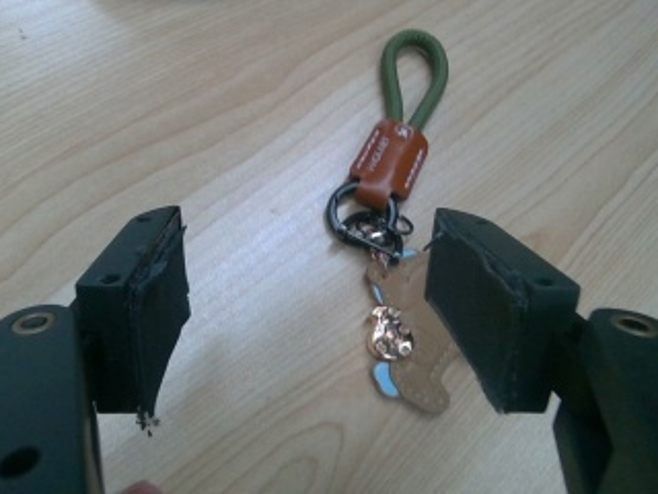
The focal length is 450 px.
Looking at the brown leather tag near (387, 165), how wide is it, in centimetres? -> 2.4 centimeters.
